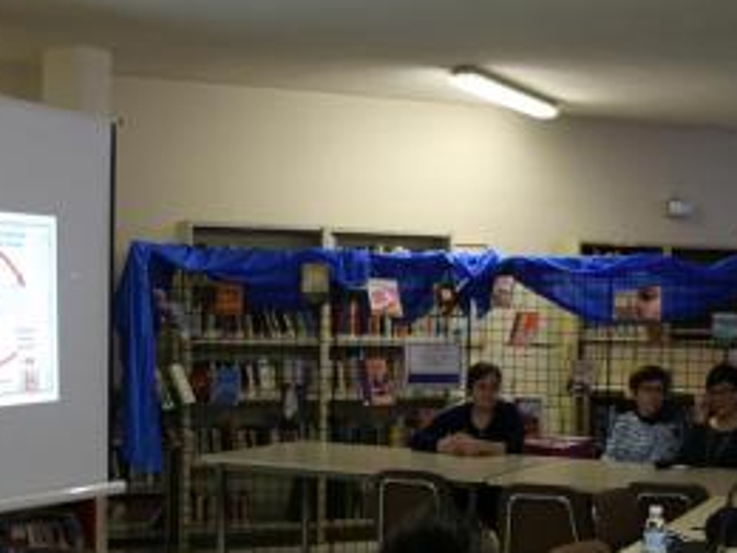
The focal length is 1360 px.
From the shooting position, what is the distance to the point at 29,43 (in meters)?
8.24

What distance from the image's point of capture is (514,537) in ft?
19.3

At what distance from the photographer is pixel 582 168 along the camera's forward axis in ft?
36.2

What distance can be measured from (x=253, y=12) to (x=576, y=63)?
93.0 inches

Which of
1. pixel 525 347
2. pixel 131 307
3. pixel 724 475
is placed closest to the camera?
pixel 724 475

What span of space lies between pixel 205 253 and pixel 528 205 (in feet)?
10.5

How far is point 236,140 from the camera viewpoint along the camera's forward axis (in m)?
9.41

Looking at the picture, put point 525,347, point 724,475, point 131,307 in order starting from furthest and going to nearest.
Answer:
point 525,347, point 131,307, point 724,475

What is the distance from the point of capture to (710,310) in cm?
856

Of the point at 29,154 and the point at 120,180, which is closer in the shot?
the point at 29,154

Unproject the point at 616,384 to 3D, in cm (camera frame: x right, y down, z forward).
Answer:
(182, 79, 999)

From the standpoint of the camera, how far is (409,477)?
6177 mm

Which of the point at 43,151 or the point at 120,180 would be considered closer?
the point at 43,151

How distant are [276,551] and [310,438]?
869mm

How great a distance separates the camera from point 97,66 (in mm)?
8129

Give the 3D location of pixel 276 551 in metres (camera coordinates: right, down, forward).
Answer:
(-0.59, 1.75, 8.58)

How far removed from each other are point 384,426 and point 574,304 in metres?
1.64

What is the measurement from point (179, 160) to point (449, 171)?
7.22 ft

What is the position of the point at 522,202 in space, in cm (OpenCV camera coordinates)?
(120, -57, 1070)

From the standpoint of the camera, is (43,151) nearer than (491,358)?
Yes

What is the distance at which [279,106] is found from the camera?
9578 millimetres

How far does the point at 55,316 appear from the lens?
7.01m

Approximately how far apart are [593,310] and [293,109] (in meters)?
2.60
